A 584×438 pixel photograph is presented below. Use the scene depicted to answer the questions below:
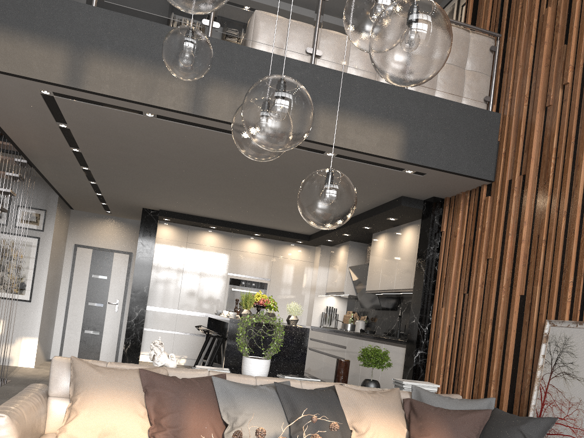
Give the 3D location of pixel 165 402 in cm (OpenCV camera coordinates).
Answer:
(-74, 106, 284)

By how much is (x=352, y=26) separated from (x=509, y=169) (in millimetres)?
3022

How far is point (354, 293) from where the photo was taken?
25.8 feet

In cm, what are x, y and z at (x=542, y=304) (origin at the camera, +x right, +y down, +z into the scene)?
(181, 62, 364)

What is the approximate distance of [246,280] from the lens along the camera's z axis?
861 centimetres

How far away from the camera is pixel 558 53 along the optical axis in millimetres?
4146

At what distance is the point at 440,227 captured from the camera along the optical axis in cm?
526

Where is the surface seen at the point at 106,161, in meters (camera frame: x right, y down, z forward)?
(-1.96, -0.60, 5.59)

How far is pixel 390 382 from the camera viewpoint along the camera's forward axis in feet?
17.7

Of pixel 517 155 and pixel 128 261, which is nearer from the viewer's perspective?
pixel 517 155

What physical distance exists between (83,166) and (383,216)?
349cm

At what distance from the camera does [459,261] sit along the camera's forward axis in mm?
4798

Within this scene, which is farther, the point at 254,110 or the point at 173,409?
the point at 173,409

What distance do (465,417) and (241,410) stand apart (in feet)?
4.82

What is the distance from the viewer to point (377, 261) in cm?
681

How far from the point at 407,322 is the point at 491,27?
3432mm

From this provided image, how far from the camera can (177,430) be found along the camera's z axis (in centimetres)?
274

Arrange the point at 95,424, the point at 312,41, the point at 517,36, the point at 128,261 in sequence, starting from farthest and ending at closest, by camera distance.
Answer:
the point at 128,261, the point at 517,36, the point at 312,41, the point at 95,424

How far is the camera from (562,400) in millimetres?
3185

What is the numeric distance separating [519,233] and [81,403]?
3424mm

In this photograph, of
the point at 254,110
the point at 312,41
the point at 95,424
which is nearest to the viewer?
the point at 254,110

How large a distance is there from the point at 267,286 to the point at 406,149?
484 cm

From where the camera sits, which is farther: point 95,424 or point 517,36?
point 517,36
